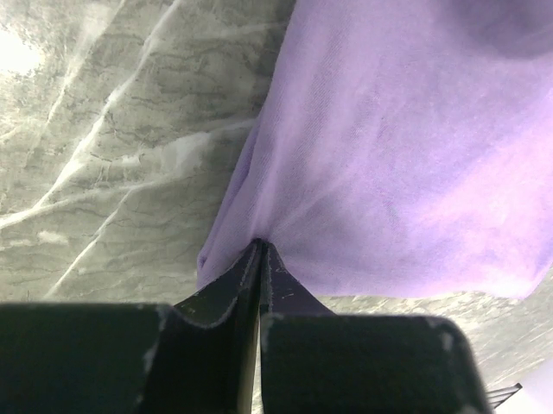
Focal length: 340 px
Q1. distance from fingertips to the purple cloth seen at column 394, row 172 (millimetres)?
A1. About 71 mm

